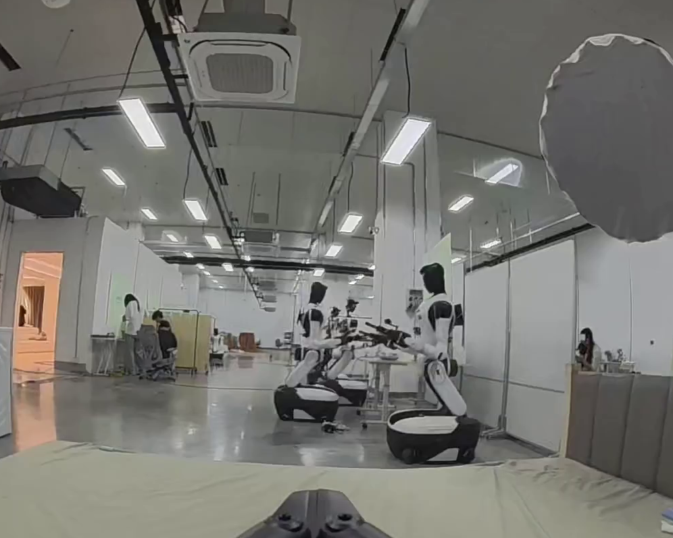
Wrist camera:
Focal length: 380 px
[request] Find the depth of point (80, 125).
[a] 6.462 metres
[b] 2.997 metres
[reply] a
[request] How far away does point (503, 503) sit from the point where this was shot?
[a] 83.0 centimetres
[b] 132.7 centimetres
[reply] a
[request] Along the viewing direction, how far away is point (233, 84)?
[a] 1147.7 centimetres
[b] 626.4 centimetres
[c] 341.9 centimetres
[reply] c
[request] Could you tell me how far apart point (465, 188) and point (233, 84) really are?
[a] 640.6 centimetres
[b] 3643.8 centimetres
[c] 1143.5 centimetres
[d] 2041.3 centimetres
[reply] a
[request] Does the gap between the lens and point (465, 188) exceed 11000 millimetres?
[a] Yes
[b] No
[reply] b
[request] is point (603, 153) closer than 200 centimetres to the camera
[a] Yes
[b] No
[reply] a
